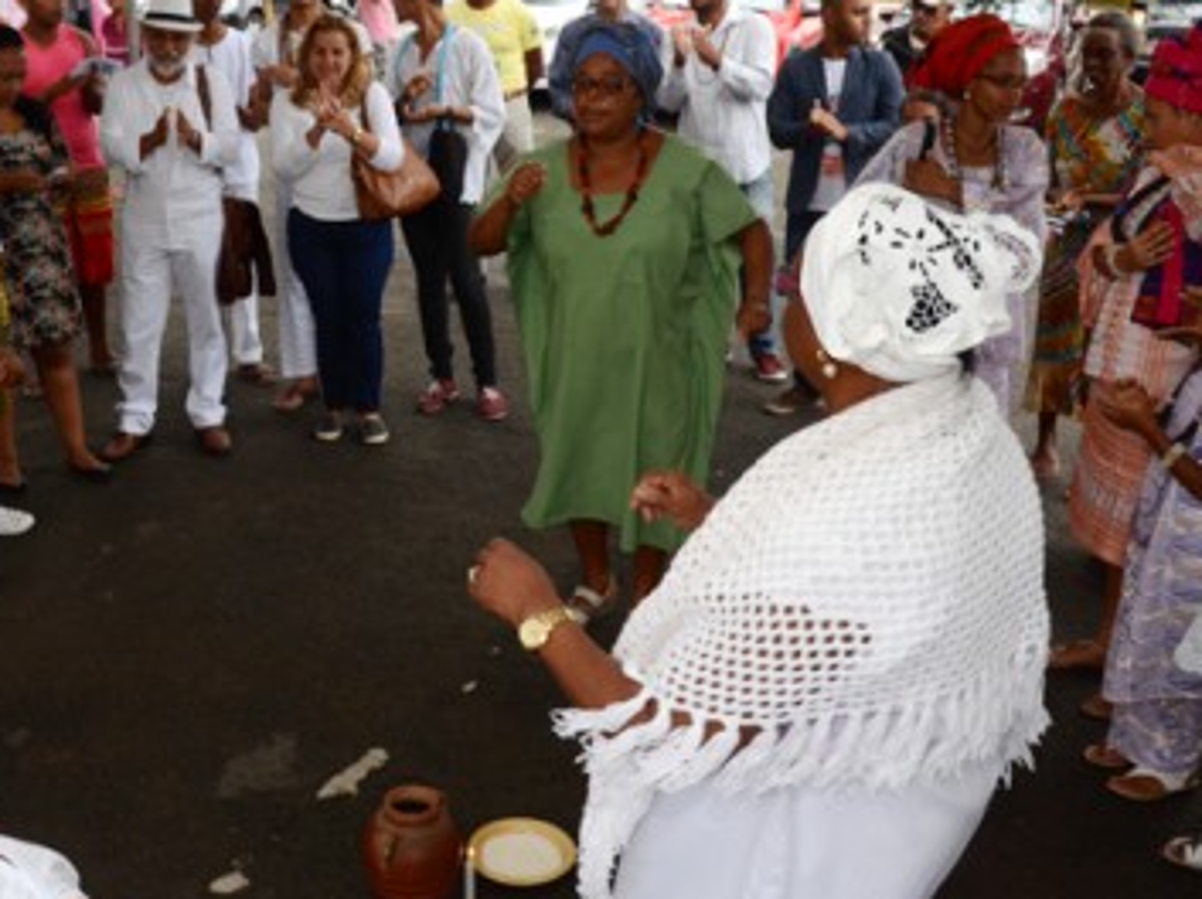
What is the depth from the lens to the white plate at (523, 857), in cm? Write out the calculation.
Edge pixels: (470, 853), (576, 852)
Actual span across the view ≈ 24.6 cm
Apparent span = √((576 − 470)² + (853 − 852)²) = 106 px
Focal length ≈ 1450 px
Depth = focal length × actual span ÷ apparent span = 1450 × 24.6 ÷ 106 = 336.5 cm
